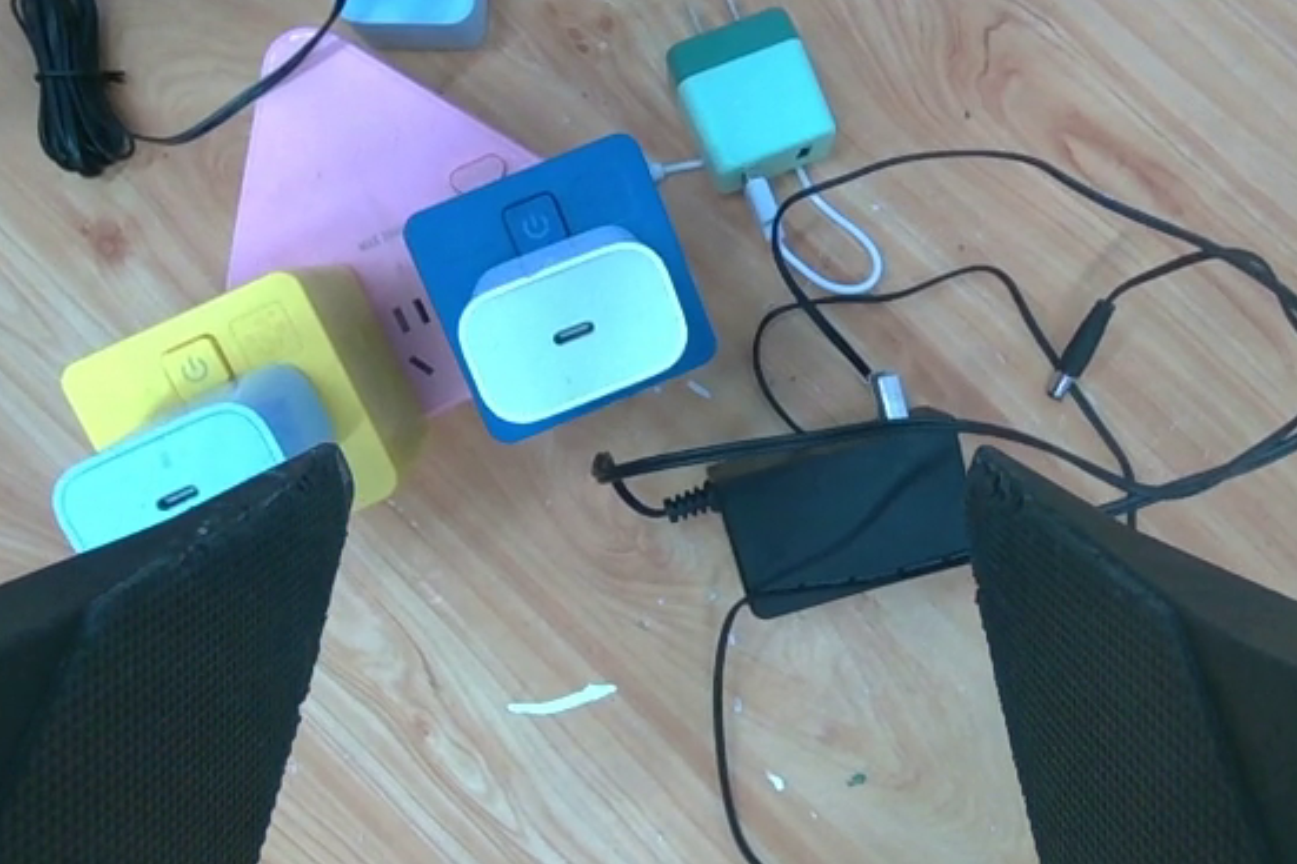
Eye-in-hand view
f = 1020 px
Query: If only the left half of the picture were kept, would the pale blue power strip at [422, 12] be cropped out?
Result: no
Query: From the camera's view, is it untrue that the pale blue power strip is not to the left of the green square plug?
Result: yes
